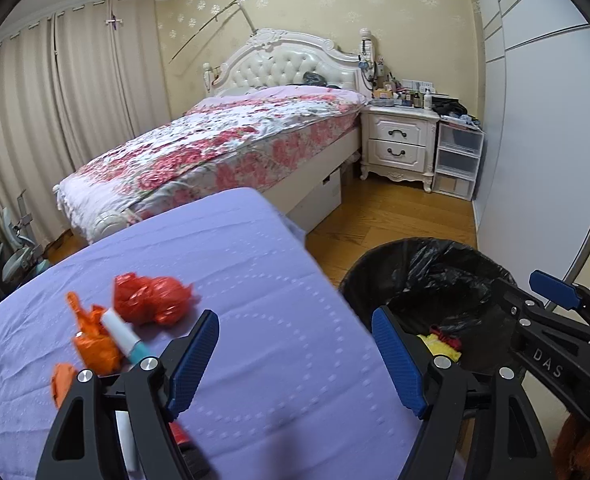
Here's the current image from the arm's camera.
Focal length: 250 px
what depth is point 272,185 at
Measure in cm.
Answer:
91.2 centimetres
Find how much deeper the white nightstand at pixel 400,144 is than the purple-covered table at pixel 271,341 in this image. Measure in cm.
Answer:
129.2 centimetres
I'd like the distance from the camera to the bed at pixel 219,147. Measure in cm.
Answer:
70.0 centimetres
